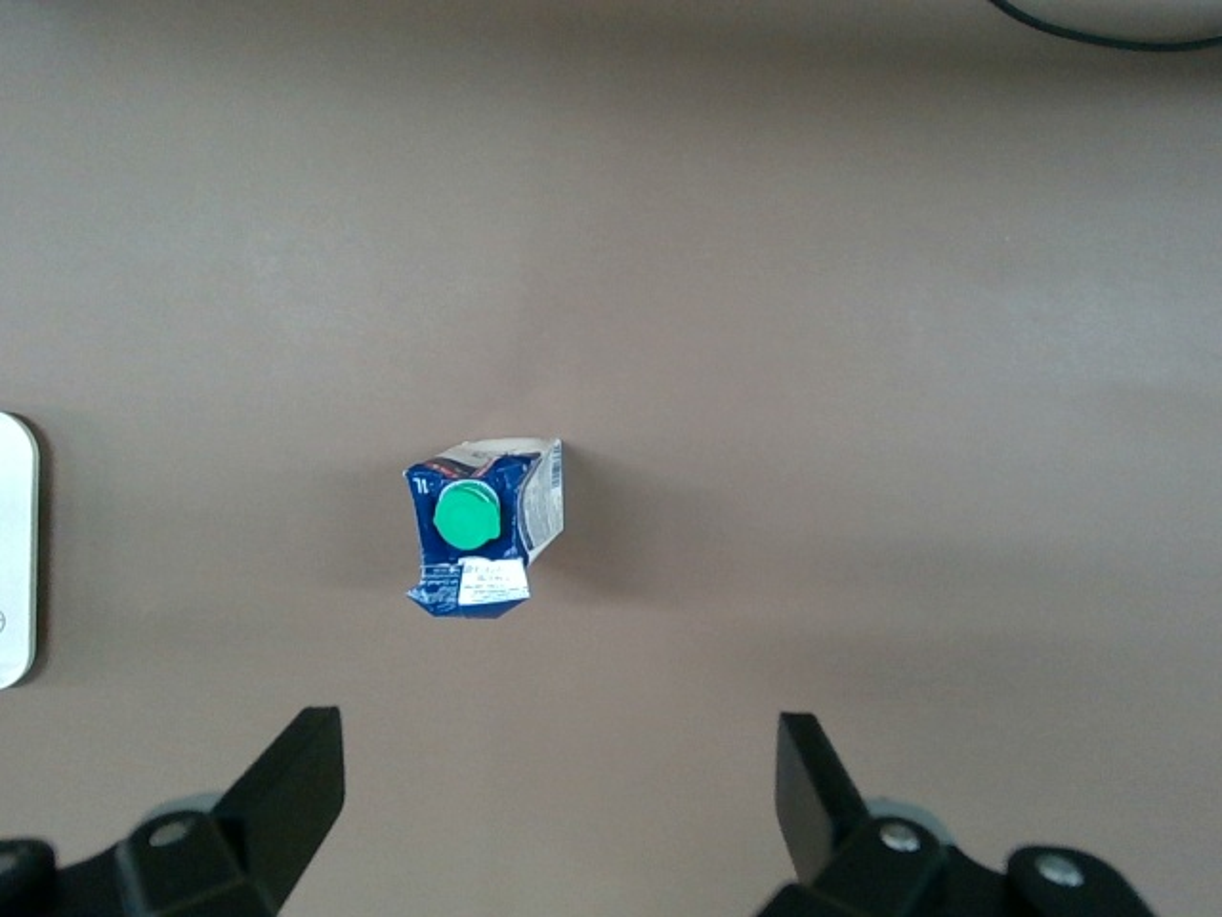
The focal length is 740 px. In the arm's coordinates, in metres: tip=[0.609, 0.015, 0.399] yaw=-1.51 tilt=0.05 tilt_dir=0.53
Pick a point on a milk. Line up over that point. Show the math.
Milk: pixel (484, 537)
Going straight down, the gripper lands at: (608, 503)
Gap right in the picture: about -0.058 m
Gap up in the picture: about 0.008 m, after correcting for the viewing angle (in raw pixels, the point is below the landing spot)
Picture right, in the arm's axes = (cos(yaw), sin(yaw)) = (cos(-1.51), sin(-1.51)) = (0.061, -0.998)
Picture up, in the arm's axes = (-sin(yaw), cos(yaw)) = (0.998, 0.061)
Move = gap right * picture right + gap up * picture up = -0.058 * (0.061, -0.998) + 0.008 * (0.998, 0.061) = (0.004, 0.058) m
Target = tip + move = (0.609, 0.015) + (0.004, 0.058) = (0.613, 0.073) m
Distance to move = sqrt(0.004^2 + 0.058^2) = 0.058 m
Lined up already (within 0.02 m)? 0.058 >= 0.02, so no
